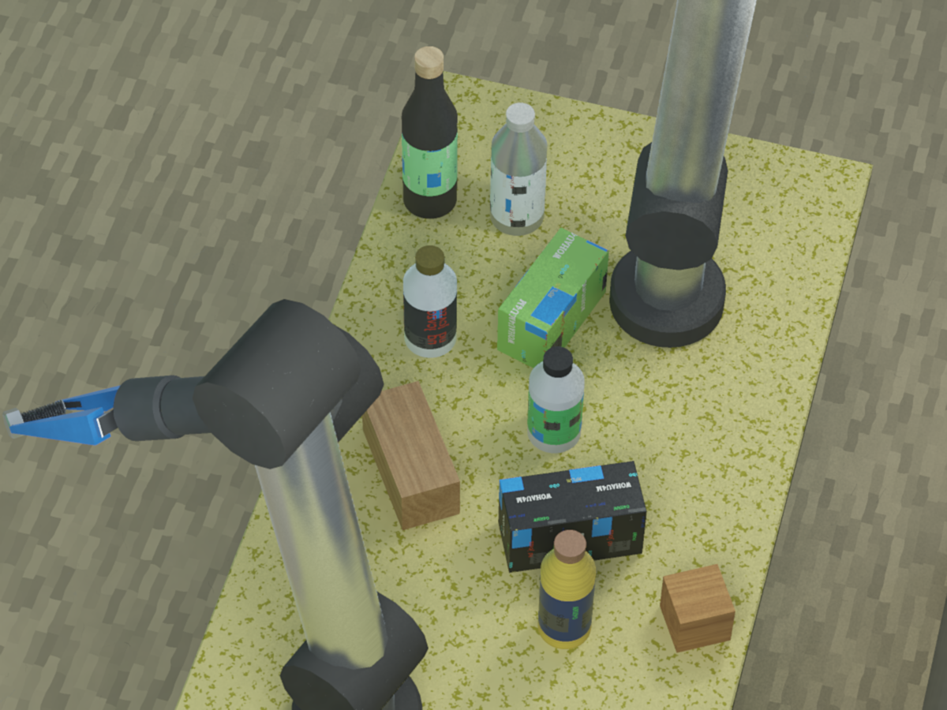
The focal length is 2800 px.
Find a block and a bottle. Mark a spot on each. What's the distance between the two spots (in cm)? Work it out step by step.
Block: at (412, 457), depth ≈ 281.8 cm
Bottle: at (518, 173), depth ≈ 297.9 cm
Offset across the image ≈ 31.5 cm
Depth offset = 297.9 - 281.8 = 16.1 cm
Straight-line distance = sqrt(offset across the image^2 + depth offset^2) = sqrt(31.5^2 + 16.1^2) = 35.4 cm
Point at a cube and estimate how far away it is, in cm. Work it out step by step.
Pixel: (697, 608)
Edge pixels: (688, 571), (706, 645)
Apparent span = sqrt((706 - 688)^2 + (645 - 571)^2) = 76 px
True span ≈ 7.7 cm
Depth = focal length * true span / apparent span = 2800 * 7.7 / 76 = 283.7 cm
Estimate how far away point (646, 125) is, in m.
3.160
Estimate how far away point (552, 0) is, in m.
4.265
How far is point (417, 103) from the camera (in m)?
2.948
